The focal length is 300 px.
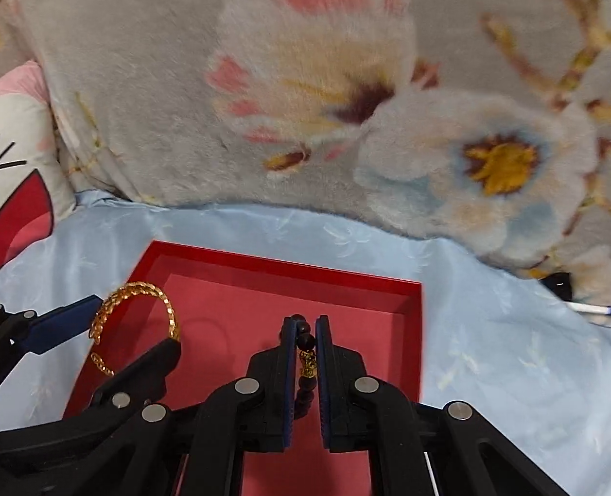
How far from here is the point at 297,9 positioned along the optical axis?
0.538 ft

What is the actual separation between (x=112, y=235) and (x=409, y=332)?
0.368m

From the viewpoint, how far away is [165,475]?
0.049 m

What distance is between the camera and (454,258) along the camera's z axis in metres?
0.278

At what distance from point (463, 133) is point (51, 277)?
477 millimetres

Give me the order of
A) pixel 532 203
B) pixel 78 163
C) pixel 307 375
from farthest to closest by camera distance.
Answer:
1. pixel 78 163
2. pixel 532 203
3. pixel 307 375

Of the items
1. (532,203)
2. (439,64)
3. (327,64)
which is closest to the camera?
(439,64)

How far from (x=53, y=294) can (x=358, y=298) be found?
0.357 m

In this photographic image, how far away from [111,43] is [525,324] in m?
0.517

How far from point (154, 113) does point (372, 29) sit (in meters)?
0.244

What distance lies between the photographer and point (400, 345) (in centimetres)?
23.8

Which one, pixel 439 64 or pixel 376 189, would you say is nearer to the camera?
pixel 439 64

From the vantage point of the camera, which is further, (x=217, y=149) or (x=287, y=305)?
(x=217, y=149)

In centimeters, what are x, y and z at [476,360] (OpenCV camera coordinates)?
(14.9, 9.7, 21.9)

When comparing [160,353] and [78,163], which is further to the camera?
[78,163]

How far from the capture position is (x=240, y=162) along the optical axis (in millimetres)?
309

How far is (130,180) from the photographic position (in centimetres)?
38.7

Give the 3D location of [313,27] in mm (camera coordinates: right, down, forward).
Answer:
(6, -158, 173)

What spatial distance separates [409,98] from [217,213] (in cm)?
26.7

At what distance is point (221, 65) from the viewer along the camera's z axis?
0.218 metres

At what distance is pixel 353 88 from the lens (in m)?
0.205

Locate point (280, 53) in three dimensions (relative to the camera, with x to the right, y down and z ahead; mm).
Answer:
(-20, -151, 198)

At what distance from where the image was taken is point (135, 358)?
22.9cm
